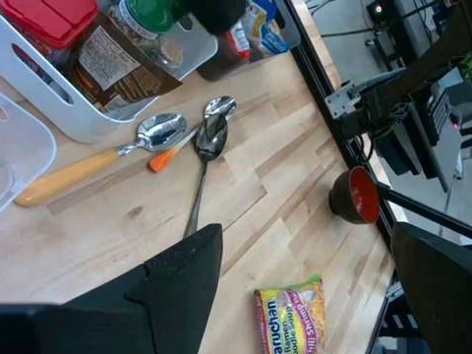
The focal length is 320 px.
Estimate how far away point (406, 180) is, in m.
2.813
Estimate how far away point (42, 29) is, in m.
0.239
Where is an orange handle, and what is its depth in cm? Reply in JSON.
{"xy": [160, 161], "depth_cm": 37.8}
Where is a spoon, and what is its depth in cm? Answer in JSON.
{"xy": [162, 128], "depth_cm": 37.6}
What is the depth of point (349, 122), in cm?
70.5
